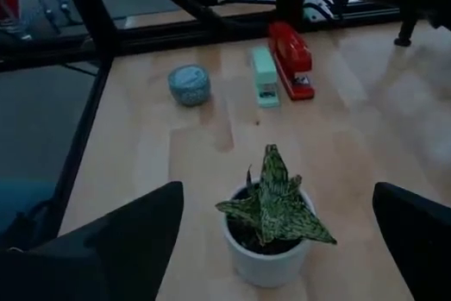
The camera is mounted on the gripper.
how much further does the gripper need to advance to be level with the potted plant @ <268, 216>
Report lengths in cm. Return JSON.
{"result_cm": 7.7}
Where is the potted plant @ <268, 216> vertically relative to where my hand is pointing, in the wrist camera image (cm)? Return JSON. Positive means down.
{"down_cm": 6.4}
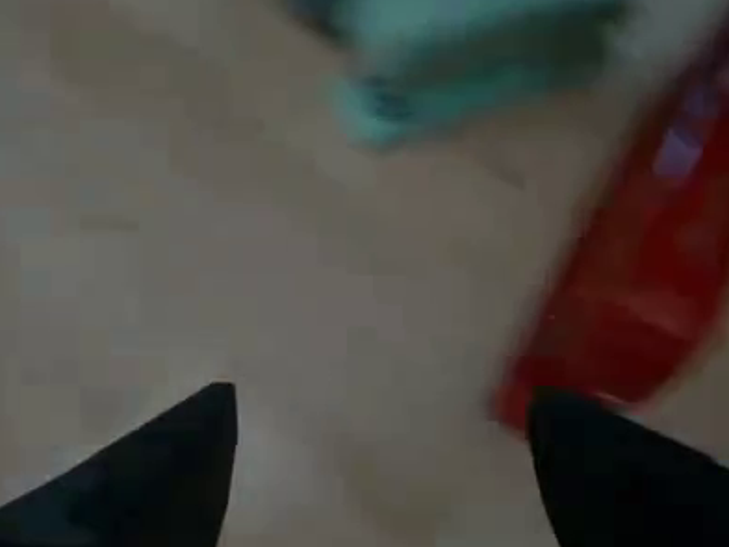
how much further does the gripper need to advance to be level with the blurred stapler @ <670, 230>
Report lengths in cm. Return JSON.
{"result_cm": 5.5}
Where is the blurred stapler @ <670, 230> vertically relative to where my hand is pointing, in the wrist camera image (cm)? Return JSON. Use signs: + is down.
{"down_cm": -1.9}
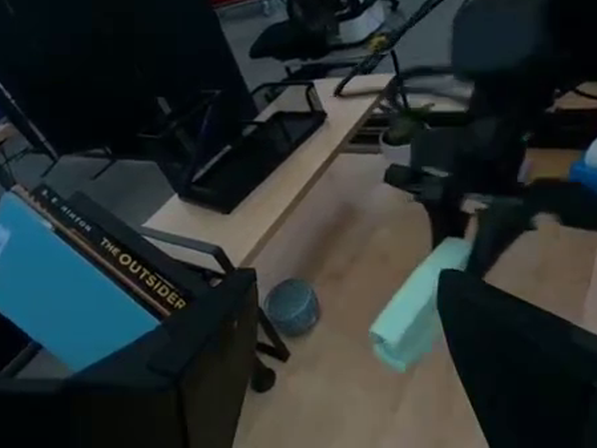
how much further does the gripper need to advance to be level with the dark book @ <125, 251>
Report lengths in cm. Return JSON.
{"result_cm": 24.2}
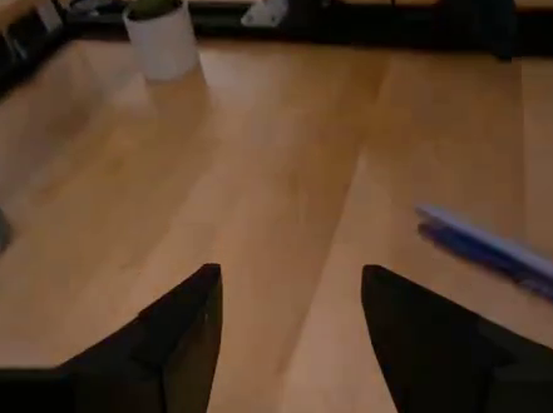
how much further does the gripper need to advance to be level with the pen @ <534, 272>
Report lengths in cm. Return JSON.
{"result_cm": 13.8}
